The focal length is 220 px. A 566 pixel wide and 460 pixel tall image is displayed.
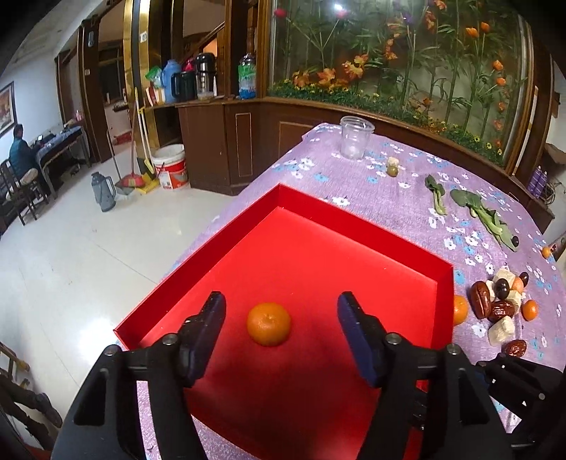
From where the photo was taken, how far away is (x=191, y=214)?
4.799 ft

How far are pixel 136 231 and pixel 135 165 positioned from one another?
102.2 centimetres

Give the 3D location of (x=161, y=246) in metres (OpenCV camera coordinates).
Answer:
(-0.768, 0.050, 1.238)

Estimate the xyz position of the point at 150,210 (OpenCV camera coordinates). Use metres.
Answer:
(-1.045, -0.224, 1.496)

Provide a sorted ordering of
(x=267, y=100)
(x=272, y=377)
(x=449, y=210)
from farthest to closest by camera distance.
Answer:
1. (x=267, y=100)
2. (x=449, y=210)
3. (x=272, y=377)

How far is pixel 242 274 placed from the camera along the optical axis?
0.20 m

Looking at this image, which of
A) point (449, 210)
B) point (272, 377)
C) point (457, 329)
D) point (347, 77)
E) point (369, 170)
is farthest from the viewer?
point (347, 77)

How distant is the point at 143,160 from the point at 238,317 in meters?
2.16

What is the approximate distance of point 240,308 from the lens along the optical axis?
0.578 ft

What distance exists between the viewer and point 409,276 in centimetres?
21.4

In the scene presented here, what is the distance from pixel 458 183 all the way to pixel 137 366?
69.3 cm

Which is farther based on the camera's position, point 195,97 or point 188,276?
point 195,97

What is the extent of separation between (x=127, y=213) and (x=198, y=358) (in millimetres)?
1885

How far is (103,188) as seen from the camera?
1.35m

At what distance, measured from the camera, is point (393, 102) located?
1.01 m

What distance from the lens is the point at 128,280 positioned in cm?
103.6

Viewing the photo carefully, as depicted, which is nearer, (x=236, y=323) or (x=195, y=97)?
(x=236, y=323)

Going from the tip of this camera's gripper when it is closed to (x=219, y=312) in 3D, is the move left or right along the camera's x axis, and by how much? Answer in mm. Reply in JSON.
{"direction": "left", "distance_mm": 32}

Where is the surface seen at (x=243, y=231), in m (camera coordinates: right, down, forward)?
(-0.041, -0.007, 0.228)

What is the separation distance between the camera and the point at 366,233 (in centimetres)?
23.1

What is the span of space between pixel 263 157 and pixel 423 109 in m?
1.16

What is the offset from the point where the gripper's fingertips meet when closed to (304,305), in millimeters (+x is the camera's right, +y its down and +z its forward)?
(20, 24, 54)

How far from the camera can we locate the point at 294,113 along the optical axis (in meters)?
1.20

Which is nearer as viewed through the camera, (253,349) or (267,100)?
(253,349)

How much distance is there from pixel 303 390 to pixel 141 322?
0.13 metres

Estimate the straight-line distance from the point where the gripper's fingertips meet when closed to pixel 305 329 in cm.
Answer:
5.8

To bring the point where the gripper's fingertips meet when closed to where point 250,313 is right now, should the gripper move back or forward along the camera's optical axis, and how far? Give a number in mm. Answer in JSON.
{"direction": "forward", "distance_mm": 22}
